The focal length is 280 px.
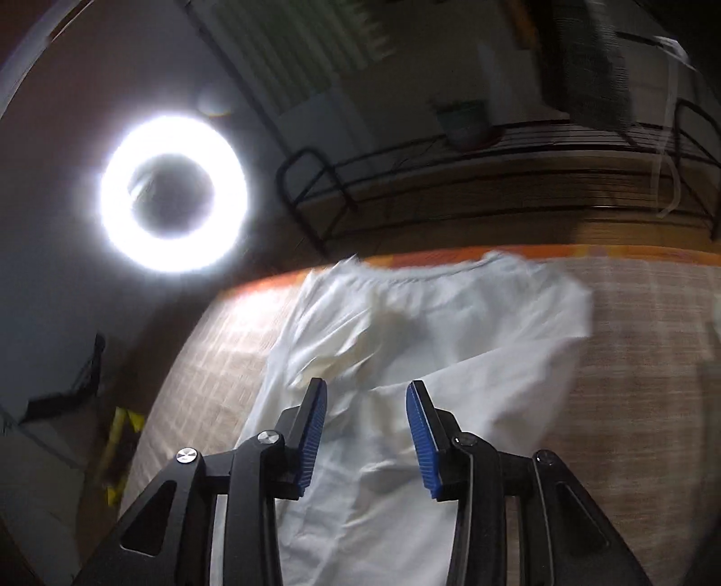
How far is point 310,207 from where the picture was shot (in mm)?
1434

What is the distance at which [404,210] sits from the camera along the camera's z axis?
98.2cm

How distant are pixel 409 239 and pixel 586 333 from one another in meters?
0.765

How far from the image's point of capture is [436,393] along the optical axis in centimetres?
17.4

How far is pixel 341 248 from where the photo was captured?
3.389 feet

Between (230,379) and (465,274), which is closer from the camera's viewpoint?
(465,274)

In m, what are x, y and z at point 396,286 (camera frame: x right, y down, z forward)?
(0.034, -0.026, 0.274)

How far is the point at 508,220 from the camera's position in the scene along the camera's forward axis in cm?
71.8

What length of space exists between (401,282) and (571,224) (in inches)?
26.88

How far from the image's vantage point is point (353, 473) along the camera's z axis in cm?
17.3

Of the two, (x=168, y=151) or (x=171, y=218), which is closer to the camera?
(x=168, y=151)

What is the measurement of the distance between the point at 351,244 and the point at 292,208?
10.15 inches

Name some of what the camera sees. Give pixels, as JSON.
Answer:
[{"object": "black metal rack", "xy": [343, 194]}, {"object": "bright ring light", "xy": [174, 194]}]

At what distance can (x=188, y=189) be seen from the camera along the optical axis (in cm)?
33.4

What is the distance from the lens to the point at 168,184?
12.38 inches

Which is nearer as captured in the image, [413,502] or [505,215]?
[413,502]

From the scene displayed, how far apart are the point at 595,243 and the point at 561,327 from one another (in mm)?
630

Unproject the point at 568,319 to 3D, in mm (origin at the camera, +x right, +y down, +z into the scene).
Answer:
(153, 5, 164)
